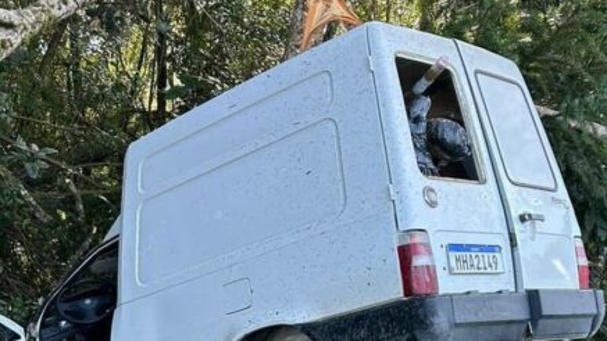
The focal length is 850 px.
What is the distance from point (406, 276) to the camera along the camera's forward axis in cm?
365

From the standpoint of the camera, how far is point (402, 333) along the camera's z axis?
3.72m

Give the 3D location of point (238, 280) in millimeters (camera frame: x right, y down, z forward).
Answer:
(-328, 555, 4262)

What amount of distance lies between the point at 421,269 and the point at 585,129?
3049 millimetres

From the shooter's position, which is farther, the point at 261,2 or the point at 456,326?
the point at 261,2

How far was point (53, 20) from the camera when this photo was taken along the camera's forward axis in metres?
5.12

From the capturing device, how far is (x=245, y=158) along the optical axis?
4.41 metres

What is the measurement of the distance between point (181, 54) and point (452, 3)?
9.40 ft

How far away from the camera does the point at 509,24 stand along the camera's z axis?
6.80m

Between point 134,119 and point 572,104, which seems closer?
point 572,104

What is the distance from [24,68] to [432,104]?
4123mm

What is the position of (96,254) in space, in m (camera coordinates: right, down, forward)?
(-1.28, 0.52, 5.22)

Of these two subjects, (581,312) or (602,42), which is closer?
(581,312)

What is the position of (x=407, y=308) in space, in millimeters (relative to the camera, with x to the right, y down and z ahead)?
(451, 599, 3694)

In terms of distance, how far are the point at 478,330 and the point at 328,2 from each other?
13.0 feet

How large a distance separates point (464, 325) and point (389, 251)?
46cm

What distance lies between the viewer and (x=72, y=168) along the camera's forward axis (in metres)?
7.46

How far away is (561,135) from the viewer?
6.32m

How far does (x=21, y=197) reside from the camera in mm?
6329

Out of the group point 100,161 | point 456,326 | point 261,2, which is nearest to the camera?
point 456,326

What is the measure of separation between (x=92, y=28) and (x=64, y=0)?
224 centimetres

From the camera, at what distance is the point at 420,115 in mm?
4301

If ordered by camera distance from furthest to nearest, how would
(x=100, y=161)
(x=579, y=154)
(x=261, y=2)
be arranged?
1. (x=261, y=2)
2. (x=100, y=161)
3. (x=579, y=154)
